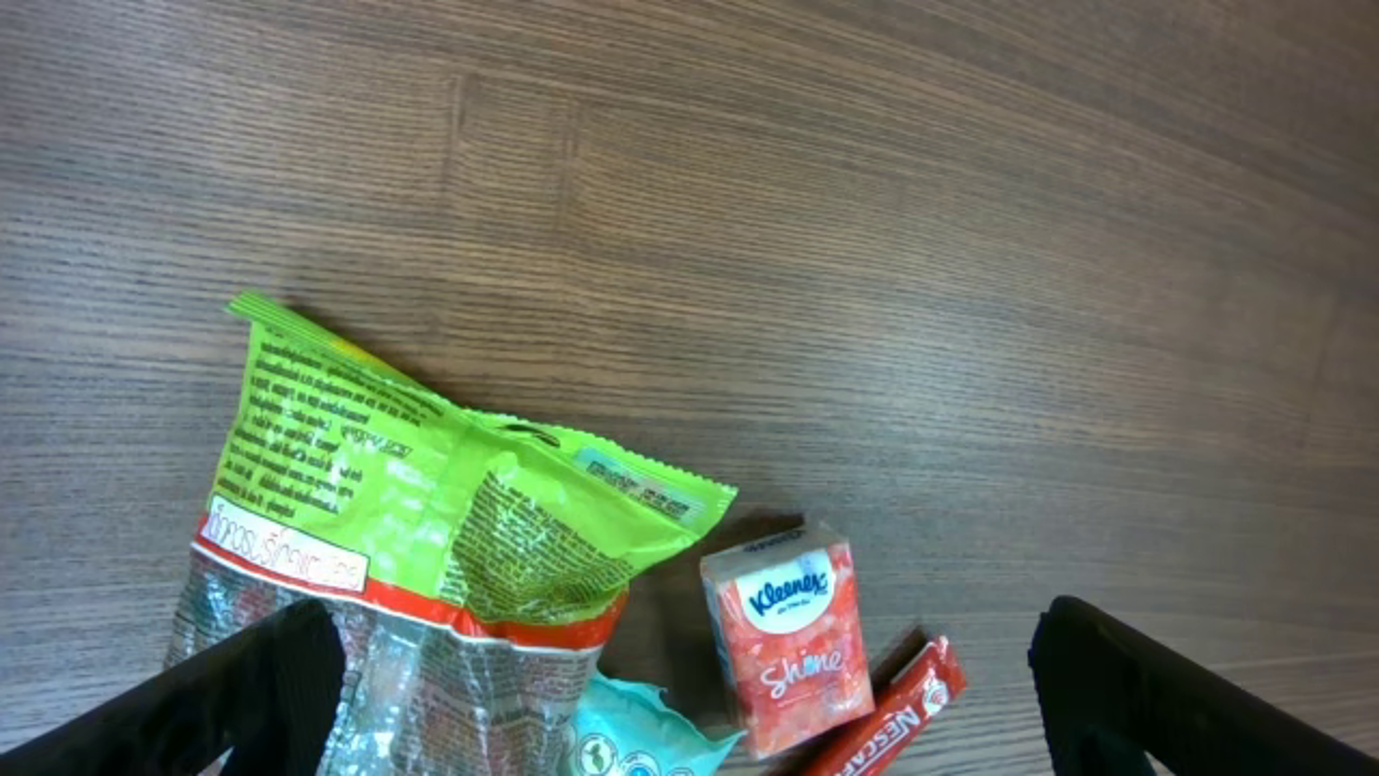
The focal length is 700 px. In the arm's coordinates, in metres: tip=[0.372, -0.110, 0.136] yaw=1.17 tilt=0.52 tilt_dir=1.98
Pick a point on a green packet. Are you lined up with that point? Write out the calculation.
Green packet: at (466, 518)
Where the gripper would land: (544, 475)
Gap right in the picture ≈ -0.021 m
Gap up in the picture ≈ -0.009 m
Picture right, in the arm's axes = (cos(yaw), sin(yaw)) = (cos(1.17), sin(1.17)) = (0.390, 0.921)
Picture up, in the arm's axes = (-sin(yaw), cos(yaw)) = (-0.921, 0.390)
Move = gap right × picture right + gap up × picture up = -0.021 × (0.390, 0.921) + (-0.009) × (-0.921, 0.390) = (0.000, -0.023) m
Target = tip + move = (0.372, -0.110) + (0.000, -0.023) = (0.372, -0.133) m
Length of the move = √(0.000² + (-0.023)²) = 0.023 m
Lined up (within 0.02 m)? 0.023 ≥ 0.02, so no
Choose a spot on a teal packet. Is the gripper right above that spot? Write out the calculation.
Teal packet: at (634, 740)
Where the gripper would land: (544, 475)
Gap right in the picture ≈ 0.031 m
Gap up in the picture ≈ -0.094 m
Picture right, in the arm's axes = (cos(yaw), sin(yaw)) = (cos(1.17), sin(1.17)) = (0.390, 0.921)
Picture up, in the arm's axes = (-sin(yaw), cos(yaw)) = (-0.921, 0.390)
Move = gap right × picture right + gap up × picture up = 0.031 × (0.390, 0.921) + (-0.094) × (-0.921, 0.390) = (0.099, -0.008) m
Target = tip + move = (0.372, -0.110) + (0.099, -0.008) = (0.471, -0.118) m
Length of the move = √(0.099² + (-0.008)²) = 0.099 m
Lined up (within 0.02 m)? 0.099 ≥ 0.02, so no
